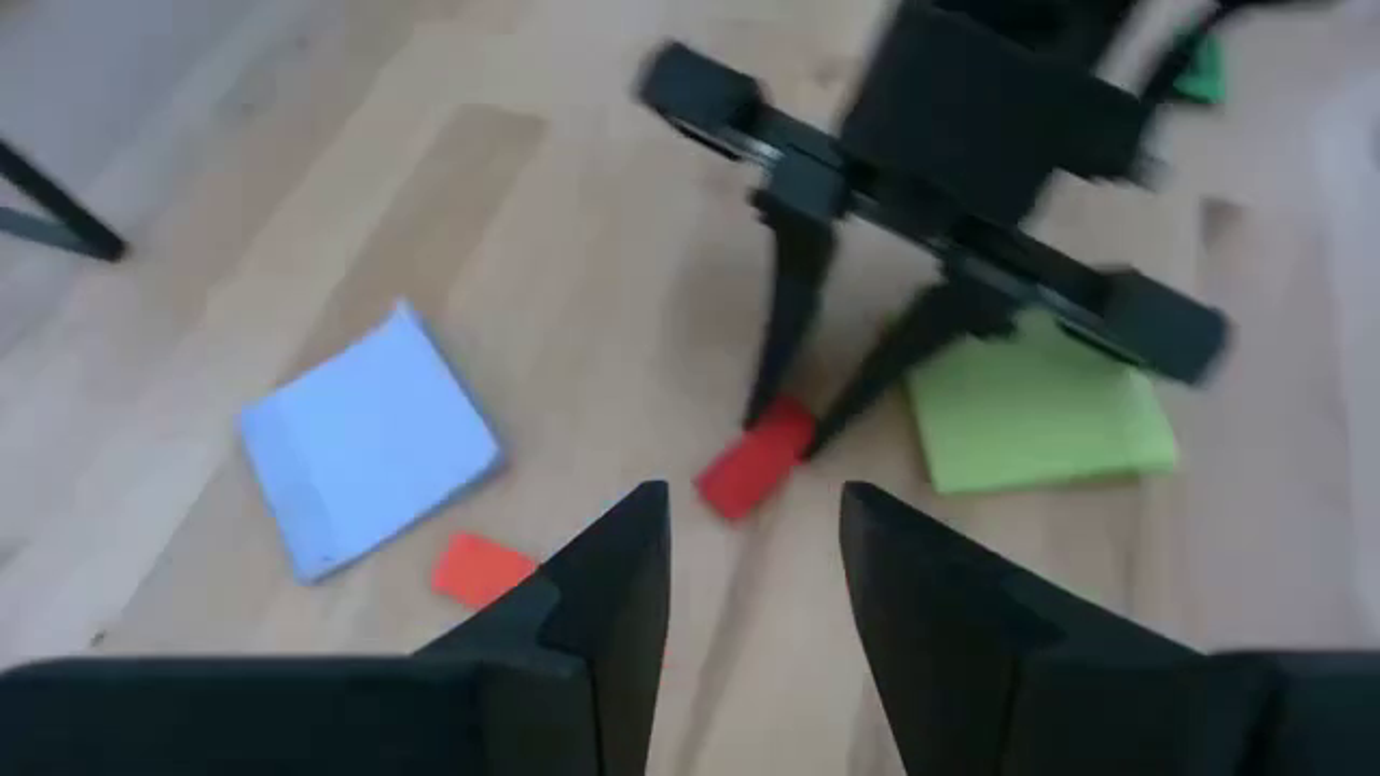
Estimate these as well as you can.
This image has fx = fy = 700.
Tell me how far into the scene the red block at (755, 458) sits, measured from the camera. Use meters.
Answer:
About 0.237 meters from the camera.
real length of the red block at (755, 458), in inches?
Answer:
Looks like 1.9 inches.
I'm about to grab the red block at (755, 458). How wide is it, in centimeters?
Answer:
Around 2.0 centimeters, I'd say.
